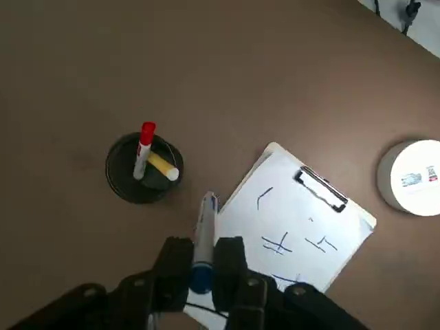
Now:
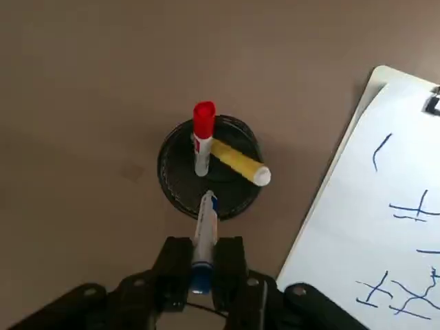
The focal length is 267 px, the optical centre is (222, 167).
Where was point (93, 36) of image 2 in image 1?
[90, 61]
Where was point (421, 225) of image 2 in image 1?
[279, 257]
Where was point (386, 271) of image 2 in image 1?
hidden
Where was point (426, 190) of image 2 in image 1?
[287, 232]
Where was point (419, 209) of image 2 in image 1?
[280, 244]
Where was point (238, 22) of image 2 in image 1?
[192, 86]
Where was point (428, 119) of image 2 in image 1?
[295, 184]
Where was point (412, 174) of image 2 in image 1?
[279, 219]
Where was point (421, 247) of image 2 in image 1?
[277, 273]
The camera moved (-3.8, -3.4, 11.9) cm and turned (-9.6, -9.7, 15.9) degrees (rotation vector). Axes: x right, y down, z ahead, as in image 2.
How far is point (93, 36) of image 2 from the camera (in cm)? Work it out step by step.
In image 1: (90, 61)
Lens distortion: small
Corrected for the turn = (90, 61) rotated by (9.6, 9.7, -15.9) degrees = (106, 52)
Parallax in y = 52 - 36 = 16 px
Pixels from centre = 52 - 167 = -115 px
Depth = (focal length * move down - pixels from centre * move ahead) / parallax = (267 * (-3.4) - (-115) * 11.9) / 16 = (-907.8 - (-1368.5)) / 16 = 460.7 / 16 = 28.8 cm
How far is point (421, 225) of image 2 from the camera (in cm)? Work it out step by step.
In image 1: (279, 257)
Lens distortion: small
Corrected for the turn = (279, 257) rotated by (9.6, 9.7, -15.9) degrees = (342, 188)
Parallax in x = 342 - 421 = -79 px
Pixels from centre = 342 - 222 = 120 px
Depth = (focal length * move right - pixels from centre * move ahead) / parallax = (267 * (-3.8) - 120 * 11.9) / (-79) = (-1014.6 - 1428) / (-79) = -2442.6 / (-79) = 30.9 cm
